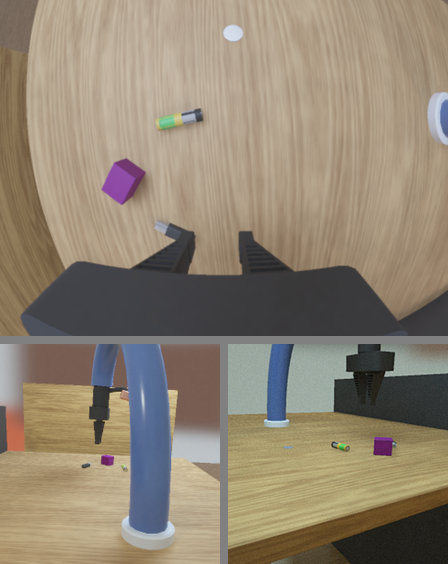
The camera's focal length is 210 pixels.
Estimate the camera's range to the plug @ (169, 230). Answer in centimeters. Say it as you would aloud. Twenty-four centimetres
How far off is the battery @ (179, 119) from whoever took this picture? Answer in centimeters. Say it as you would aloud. Twenty-one centimetres
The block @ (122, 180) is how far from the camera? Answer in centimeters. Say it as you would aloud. Twenty-one centimetres
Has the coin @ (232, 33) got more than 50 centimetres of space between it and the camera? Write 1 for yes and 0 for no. 0
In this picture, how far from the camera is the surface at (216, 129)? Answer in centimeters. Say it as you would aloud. Twenty-three centimetres
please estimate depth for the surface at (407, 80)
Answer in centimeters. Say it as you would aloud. Twenty-one centimetres
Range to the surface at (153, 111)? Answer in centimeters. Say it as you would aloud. Twenty-three centimetres
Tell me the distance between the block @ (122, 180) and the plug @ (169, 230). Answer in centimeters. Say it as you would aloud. Eight centimetres
